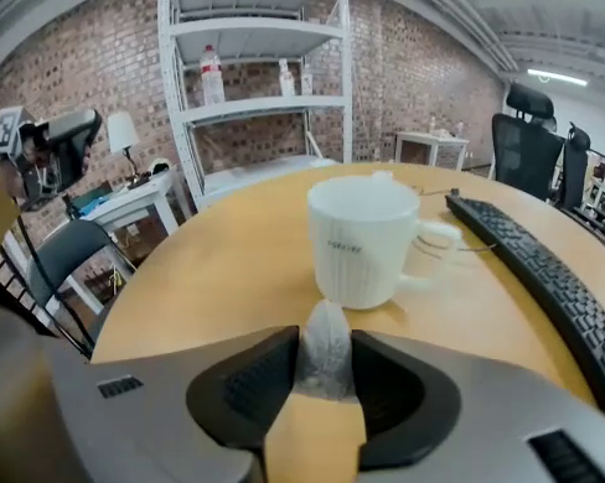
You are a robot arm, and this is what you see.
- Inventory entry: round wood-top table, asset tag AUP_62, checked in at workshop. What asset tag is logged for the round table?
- The round table is logged under asset tag AUP_62.
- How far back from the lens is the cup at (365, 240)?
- Seen from the camera, the cup at (365, 240) lies at a depth of 11.2 centimeters.
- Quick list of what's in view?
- A white mug, a black keyboard, a round wooden table, a gripper holding something small and whitish, shelves with bottles, a lamp and some chairs.
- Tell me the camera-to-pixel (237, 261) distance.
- The depth of pixel (237, 261) is 24.6 centimeters.
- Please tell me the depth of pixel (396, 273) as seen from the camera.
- Relative to the camera, pixel (396, 273) sits at a depth of 13.9 centimeters.
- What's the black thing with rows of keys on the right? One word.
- Keyboard
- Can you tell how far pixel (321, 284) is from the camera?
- The estimated depth of pixel (321, 284) from the camera is 16.7 centimeters.
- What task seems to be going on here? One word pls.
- Manipulation
